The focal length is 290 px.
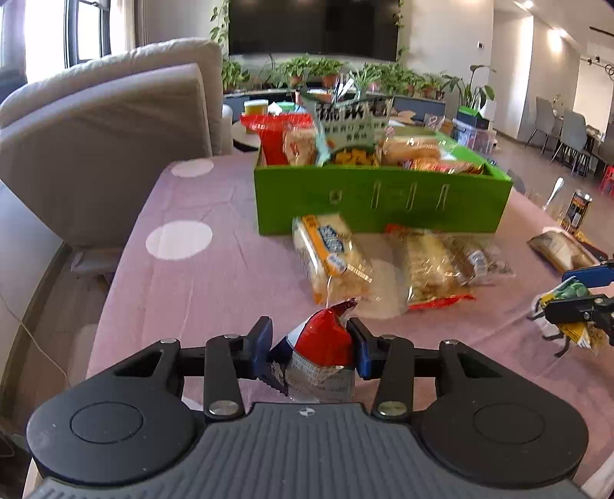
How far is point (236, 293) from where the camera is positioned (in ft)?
0.707

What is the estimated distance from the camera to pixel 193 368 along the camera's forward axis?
0.300 ft

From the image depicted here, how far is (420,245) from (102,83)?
0.600 m

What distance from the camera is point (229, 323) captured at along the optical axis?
19.3 centimetres

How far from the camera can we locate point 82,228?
0.622 meters

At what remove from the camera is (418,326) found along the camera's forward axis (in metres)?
0.191

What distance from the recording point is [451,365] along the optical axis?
0.257ft

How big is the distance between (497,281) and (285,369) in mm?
215

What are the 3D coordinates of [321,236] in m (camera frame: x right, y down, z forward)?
(0.011, -0.016, 0.215)

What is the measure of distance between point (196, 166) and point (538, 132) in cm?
501.7

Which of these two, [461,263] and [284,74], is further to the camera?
[284,74]

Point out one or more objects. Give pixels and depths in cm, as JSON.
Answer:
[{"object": "red packet", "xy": [326, 338], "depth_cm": 11.6}, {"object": "green box", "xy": [384, 204], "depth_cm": 26.3}]

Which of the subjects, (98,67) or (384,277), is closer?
(384,277)

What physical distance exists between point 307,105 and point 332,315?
0.198 m

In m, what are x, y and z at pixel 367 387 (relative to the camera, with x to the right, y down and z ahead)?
(0.036, 0.076, 0.156)

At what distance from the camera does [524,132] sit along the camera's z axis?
3.123 metres

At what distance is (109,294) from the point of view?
205mm
